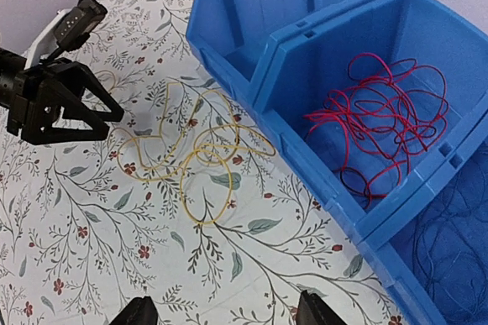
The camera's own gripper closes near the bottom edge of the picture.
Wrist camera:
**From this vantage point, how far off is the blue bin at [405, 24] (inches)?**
10.3 in

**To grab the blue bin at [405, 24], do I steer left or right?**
right

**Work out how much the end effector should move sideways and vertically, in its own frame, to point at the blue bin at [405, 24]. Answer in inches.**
right by 8.6 in and up by 4.9 in

